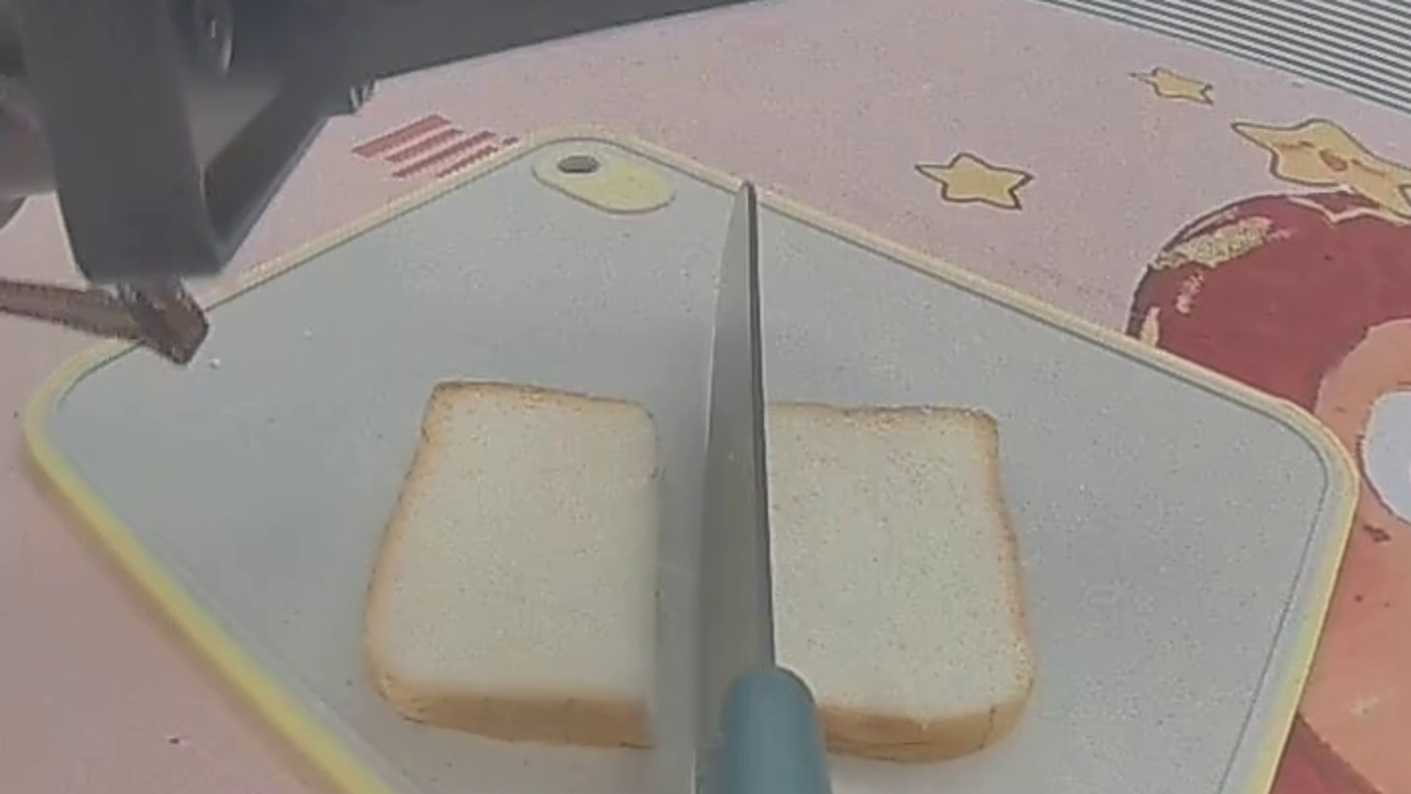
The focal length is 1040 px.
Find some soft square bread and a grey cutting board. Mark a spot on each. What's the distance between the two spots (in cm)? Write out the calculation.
Soft square bread: pixel (518, 550), depth: about 17.5 cm
Grey cutting board: pixel (1179, 509), depth: about 21.0 cm
Offset across the image: about 13.1 cm
Depth offset = 21.0 - 17.5 = 3.5 cm
Total distance = sqrt(offset across the image^2 + depth offset^2) = sqrt(13.1^2 + 3.5^2) = 13.6 cm
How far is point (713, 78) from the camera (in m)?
0.387
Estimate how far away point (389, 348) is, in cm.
23.7
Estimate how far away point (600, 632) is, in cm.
16.4
